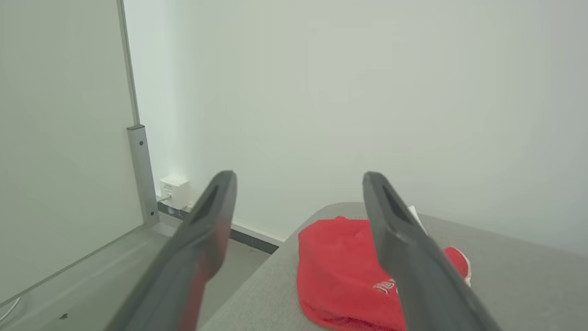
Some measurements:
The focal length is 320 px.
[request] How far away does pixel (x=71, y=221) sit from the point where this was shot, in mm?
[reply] 762 millimeters or so.
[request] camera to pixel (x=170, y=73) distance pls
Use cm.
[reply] Somewhere near 93.7 centimeters.
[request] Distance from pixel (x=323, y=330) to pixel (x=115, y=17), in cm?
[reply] Straight line: 85.5 centimeters.
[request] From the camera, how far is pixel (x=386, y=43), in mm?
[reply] 633 millimeters or so.
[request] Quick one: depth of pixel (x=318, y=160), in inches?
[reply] That's 30.7 inches.
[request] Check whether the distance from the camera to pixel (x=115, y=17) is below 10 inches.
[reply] no
